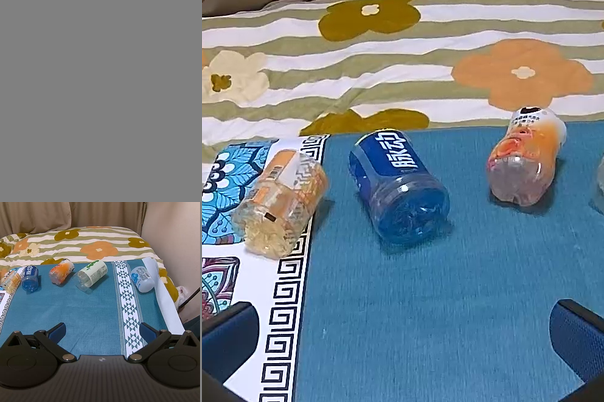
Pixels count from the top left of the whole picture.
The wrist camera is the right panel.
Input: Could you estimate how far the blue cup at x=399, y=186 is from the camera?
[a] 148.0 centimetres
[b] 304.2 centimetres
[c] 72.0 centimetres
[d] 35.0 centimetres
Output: d
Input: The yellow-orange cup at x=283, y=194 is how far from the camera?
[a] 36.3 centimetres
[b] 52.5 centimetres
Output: a
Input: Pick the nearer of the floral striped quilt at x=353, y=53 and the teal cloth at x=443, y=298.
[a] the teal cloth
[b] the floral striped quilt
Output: a
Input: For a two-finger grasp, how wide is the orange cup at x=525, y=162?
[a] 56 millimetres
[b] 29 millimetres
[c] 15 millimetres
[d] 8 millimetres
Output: a
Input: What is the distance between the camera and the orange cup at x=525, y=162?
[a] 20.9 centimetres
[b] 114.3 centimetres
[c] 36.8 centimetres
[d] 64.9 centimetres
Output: c
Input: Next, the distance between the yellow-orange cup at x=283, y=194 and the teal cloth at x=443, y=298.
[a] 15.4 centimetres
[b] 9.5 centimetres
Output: a
